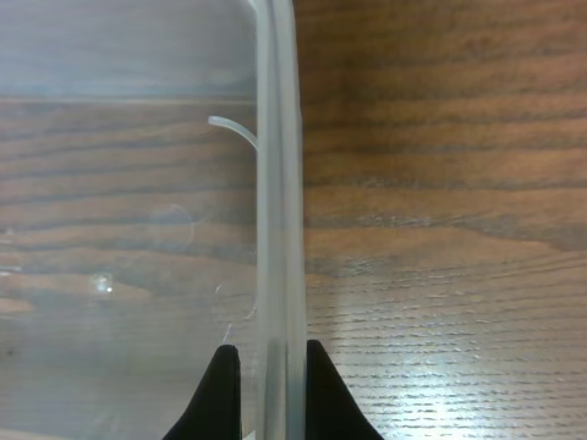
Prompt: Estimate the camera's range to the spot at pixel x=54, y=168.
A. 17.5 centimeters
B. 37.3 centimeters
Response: A

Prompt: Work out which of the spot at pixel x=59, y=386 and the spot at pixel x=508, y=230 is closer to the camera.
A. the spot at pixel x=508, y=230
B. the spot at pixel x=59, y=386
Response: A

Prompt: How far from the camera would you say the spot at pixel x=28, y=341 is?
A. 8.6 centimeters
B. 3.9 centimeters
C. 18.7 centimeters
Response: C

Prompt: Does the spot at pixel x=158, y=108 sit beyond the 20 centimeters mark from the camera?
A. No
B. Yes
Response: A

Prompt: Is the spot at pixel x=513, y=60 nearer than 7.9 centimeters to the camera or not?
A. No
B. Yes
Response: A

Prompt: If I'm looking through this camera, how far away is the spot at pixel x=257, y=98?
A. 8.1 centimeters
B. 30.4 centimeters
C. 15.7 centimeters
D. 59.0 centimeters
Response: C

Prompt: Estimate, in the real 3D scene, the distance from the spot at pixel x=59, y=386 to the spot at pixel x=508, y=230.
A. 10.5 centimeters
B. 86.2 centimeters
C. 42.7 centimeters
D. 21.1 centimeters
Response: D

